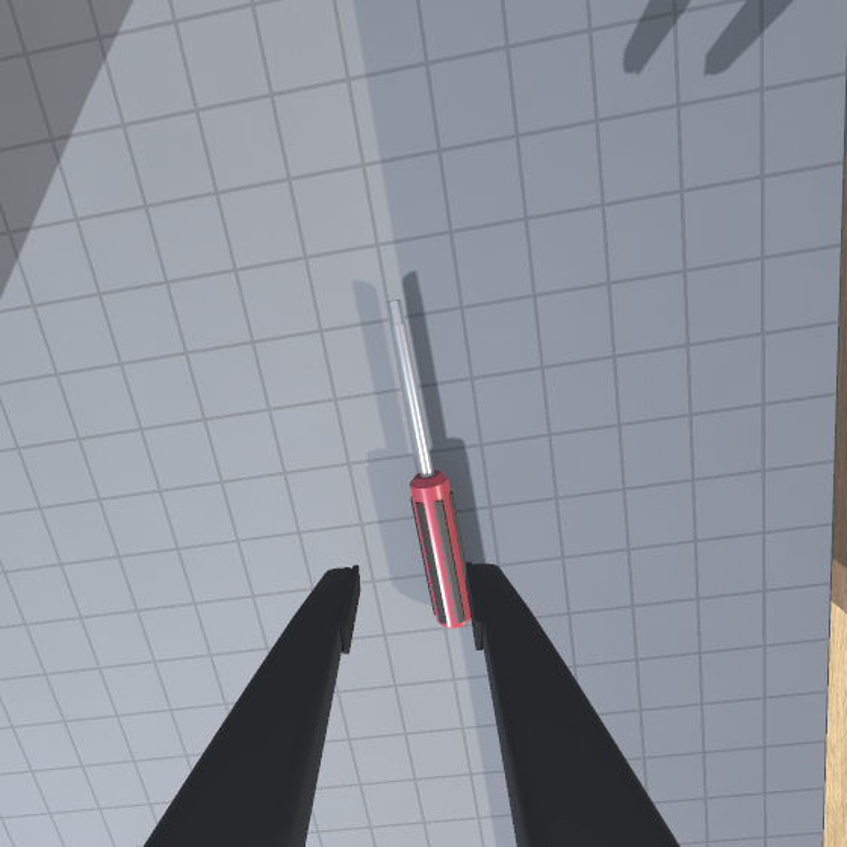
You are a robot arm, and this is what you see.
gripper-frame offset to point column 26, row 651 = left by 21.0 cm, down by 13.3 cm and forward by 14.3 cm
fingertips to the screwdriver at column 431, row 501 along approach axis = 11.5 cm
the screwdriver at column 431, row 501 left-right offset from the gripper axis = right by 0.7 cm
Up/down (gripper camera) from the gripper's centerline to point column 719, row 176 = up
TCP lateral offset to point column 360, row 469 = left by 2.6 cm
